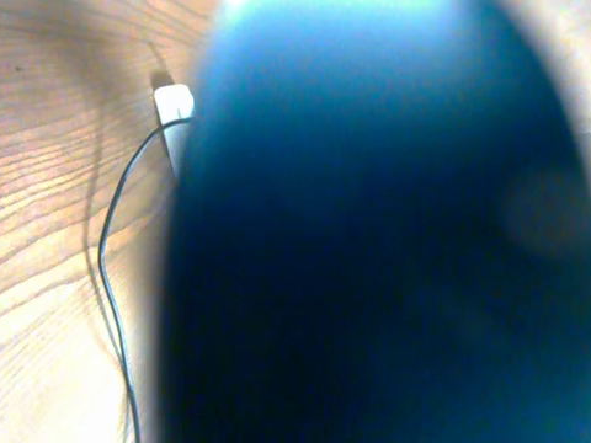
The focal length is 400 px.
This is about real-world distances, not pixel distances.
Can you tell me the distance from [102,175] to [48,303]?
13.1cm

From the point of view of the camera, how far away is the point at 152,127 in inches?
19.25

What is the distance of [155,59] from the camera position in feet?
1.69

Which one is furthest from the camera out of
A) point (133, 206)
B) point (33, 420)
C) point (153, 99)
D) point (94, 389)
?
point (153, 99)

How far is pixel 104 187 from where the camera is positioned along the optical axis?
391mm

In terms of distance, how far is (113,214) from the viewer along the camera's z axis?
404mm

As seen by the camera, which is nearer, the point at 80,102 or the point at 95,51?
the point at 80,102

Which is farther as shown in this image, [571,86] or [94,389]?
[571,86]

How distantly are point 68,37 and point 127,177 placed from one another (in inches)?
5.35

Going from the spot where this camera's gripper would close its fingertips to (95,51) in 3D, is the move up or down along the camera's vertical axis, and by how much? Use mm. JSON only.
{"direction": "up", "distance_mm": 197}

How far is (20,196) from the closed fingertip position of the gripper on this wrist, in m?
0.29

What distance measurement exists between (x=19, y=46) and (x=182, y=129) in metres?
0.23

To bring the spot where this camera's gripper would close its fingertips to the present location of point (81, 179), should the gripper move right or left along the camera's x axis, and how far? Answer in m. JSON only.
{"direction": "left", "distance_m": 0.192}

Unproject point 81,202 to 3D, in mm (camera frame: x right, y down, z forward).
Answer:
(-184, -17, 360)

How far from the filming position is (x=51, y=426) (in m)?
0.30

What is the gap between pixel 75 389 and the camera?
33.3 centimetres

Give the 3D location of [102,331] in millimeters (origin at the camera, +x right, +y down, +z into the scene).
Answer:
(-171, 99, 370)

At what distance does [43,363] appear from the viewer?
11.98 inches

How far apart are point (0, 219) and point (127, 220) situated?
0.477 ft

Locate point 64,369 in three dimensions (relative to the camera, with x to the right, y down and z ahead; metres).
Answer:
(-0.179, 0.115, 0.323)

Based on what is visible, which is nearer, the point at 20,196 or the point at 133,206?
the point at 20,196

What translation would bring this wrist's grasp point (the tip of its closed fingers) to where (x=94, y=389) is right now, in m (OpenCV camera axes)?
(-0.178, 0.110, 0.258)

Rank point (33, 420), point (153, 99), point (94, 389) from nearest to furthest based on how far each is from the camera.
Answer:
point (33, 420)
point (94, 389)
point (153, 99)

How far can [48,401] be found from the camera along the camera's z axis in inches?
12.00

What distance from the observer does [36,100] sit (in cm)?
32.0

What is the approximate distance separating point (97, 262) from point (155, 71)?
0.26 m

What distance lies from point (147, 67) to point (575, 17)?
79.5cm
